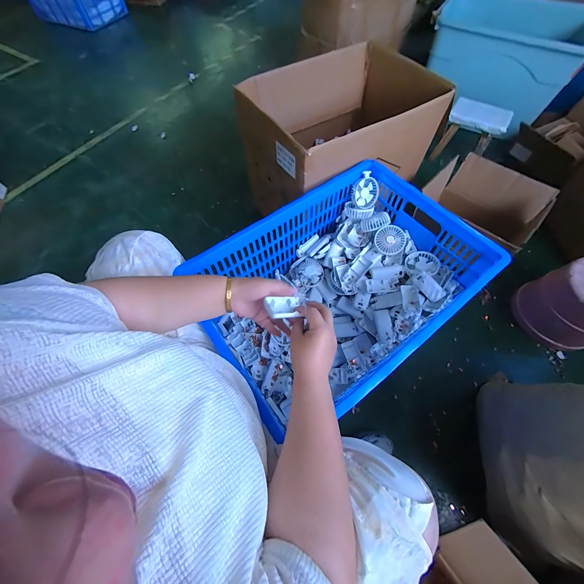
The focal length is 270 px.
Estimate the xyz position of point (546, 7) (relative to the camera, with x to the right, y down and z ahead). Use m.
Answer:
(1.056, -1.183, 1.101)

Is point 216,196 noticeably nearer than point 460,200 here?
No

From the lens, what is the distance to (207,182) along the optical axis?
4.182 feet

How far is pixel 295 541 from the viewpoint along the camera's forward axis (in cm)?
29.3

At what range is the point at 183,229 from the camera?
1.170 m

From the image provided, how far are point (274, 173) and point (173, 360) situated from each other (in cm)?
74.4

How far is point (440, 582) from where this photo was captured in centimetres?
59.8

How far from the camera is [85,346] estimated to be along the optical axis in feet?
0.797

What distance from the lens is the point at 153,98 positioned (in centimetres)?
158.4

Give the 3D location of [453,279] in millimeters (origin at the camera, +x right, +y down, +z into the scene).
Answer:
(439, -34, 720)

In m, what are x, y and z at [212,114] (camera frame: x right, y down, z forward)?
(-0.441, -0.980, 1.466)

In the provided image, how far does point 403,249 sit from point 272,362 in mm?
499

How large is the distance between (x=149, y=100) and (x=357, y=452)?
6.727 feet

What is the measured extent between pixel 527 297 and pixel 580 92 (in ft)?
3.166

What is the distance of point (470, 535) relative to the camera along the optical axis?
50.9cm

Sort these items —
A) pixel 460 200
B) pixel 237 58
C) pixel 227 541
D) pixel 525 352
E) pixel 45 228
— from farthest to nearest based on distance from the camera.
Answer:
pixel 237 58, pixel 45 228, pixel 460 200, pixel 525 352, pixel 227 541

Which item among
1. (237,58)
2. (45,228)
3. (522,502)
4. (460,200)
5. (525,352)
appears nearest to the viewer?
(522,502)

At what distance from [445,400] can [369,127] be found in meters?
0.793

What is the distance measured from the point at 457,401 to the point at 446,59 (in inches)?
54.32

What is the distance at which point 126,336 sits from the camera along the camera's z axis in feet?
0.938

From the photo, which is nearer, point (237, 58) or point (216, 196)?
point (216, 196)

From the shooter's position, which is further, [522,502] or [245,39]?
[245,39]

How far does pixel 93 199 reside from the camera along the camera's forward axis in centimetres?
124.4
